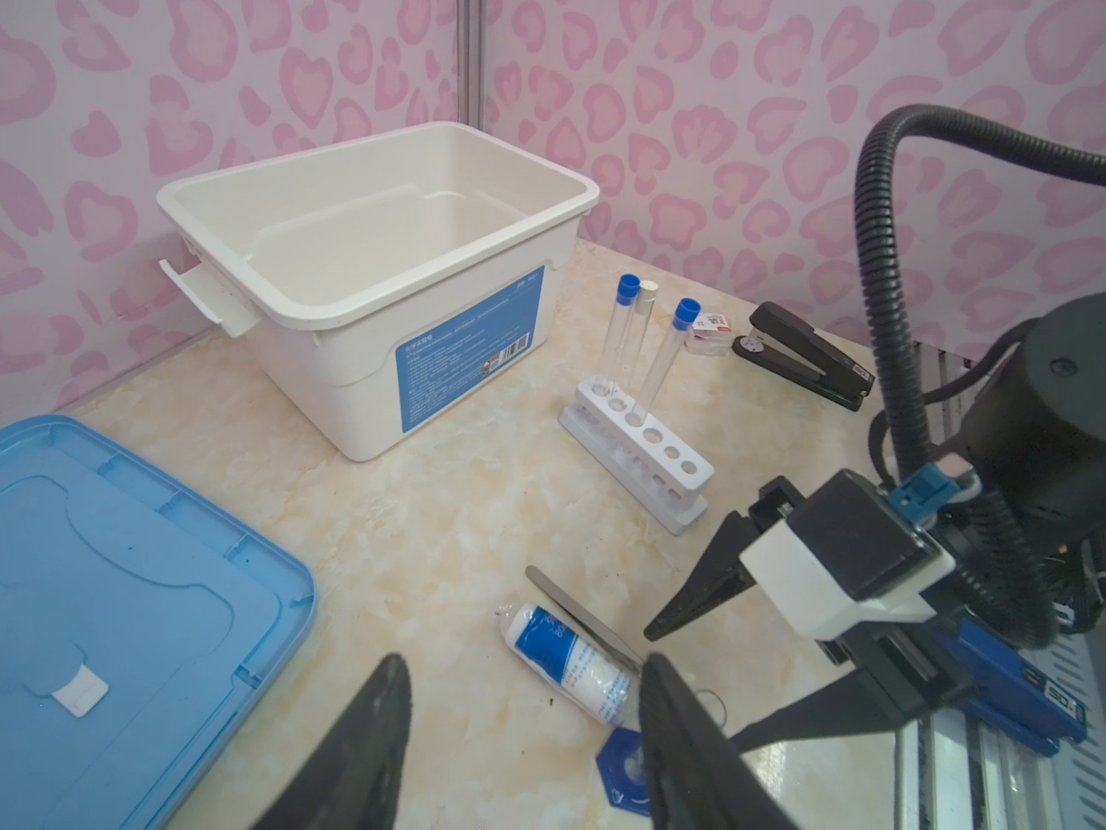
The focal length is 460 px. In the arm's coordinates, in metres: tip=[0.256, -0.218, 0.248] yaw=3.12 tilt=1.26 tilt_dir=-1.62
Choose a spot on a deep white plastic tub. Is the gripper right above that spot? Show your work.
Deep white plastic tub: at (320, 357)
Going straight down, the gripper lands: below the picture
Error right in the picture ≈ -0.124 m
Error up in the picture ≈ 0.222 m
Picture right, in the arm's axes = (cos(yaw), sin(yaw)) = (cos(3.12), sin(3.12)) = (-1.000, 0.022)
Picture up, in the arm's axes = (-sin(yaw), cos(yaw)) = (-0.022, -1.000)
Move = error right * picture right + error up * picture up = -0.124 * (-1.000, 0.022) + 0.222 * (-0.022, -1.000) = (0.119, -0.225) m
New position = tip + move = (0.256, -0.218) + (0.119, -0.225) = (0.375, -0.443) m
Distance to move = sqrt(0.119^2 + (-0.225)^2) = 0.255 m
Lined up (within 0.02 m)? 0.255 >= 0.02, so no
